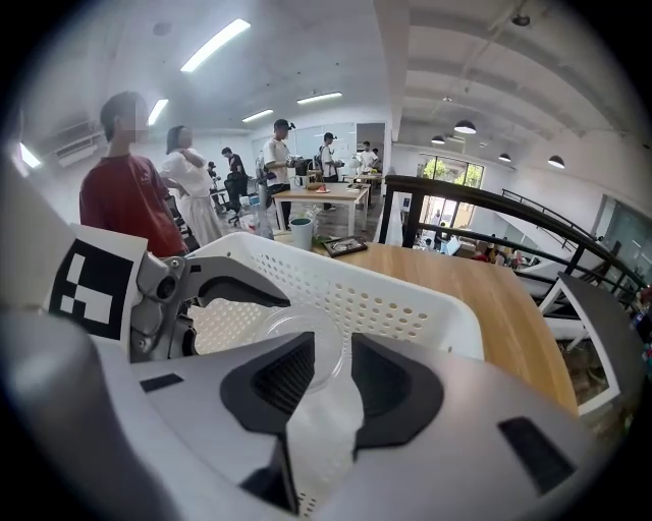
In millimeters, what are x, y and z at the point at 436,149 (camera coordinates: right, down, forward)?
(3920, -4037, 4302)

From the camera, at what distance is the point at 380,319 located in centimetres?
16.9

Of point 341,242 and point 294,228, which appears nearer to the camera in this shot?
point 294,228

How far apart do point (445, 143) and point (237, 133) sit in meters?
7.645

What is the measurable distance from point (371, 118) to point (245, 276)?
17.924 ft

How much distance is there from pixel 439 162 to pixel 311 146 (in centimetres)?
474.5

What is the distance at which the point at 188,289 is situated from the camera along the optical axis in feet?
0.350

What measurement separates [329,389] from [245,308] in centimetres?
22.6

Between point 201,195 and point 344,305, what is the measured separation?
1.785m

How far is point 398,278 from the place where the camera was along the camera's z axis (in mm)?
452

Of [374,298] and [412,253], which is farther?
[412,253]

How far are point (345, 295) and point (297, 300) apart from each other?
0.102 m

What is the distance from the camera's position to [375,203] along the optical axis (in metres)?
4.156

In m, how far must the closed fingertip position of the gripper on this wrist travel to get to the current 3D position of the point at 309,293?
0.115

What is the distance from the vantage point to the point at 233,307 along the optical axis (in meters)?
0.267

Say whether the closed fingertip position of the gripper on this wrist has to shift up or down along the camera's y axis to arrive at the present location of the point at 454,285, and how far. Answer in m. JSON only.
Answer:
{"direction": "down", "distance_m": 0.035}

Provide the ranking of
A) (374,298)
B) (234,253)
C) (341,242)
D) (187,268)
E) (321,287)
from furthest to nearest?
(341,242), (234,253), (321,287), (374,298), (187,268)

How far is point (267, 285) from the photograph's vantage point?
153mm

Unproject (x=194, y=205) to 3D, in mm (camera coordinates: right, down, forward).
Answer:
(-1330, -523, 1177)

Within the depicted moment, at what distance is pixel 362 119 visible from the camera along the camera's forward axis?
11.792ft

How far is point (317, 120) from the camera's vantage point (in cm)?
391.3

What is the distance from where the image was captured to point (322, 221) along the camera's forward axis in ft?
10.411

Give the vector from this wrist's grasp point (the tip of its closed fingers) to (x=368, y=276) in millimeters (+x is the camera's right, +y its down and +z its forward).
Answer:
(45, -35, 44)

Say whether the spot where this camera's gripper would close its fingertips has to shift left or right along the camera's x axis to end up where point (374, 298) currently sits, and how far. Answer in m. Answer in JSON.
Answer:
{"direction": "right", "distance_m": 0.054}

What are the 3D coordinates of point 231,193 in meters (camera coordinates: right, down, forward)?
(-2.071, -1.363, 2.794)

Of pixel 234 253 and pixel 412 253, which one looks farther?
pixel 412 253

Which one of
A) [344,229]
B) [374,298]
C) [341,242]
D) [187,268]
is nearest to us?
[187,268]
